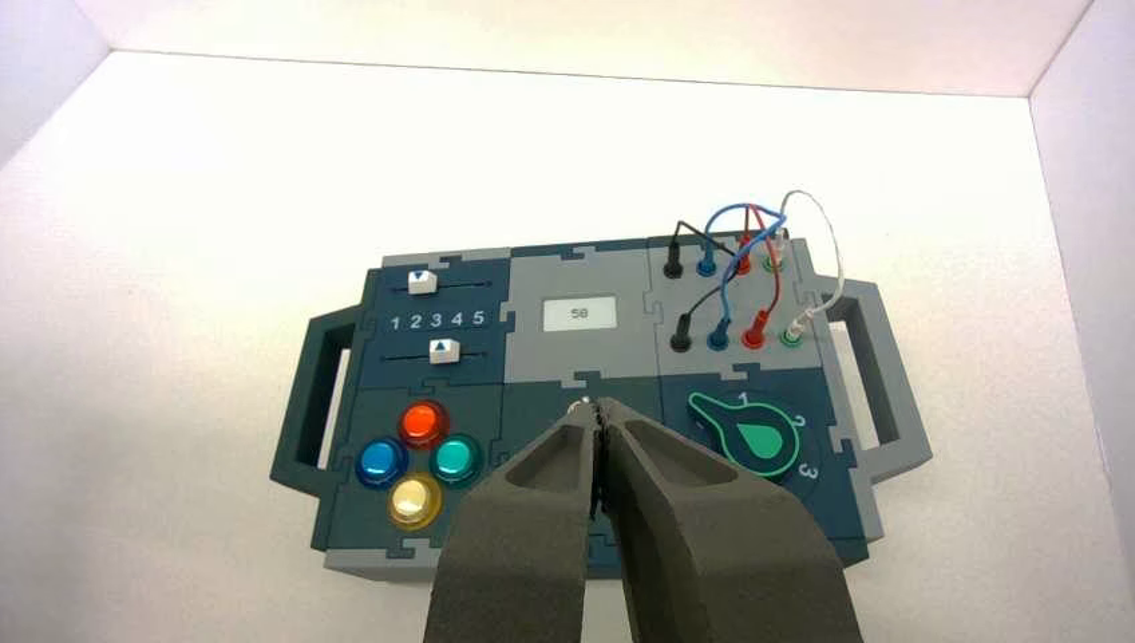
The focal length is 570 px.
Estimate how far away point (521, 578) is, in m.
0.070
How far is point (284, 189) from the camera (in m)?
0.606
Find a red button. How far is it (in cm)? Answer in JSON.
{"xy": [423, 425], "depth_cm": 34.9}
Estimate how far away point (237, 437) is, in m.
0.468
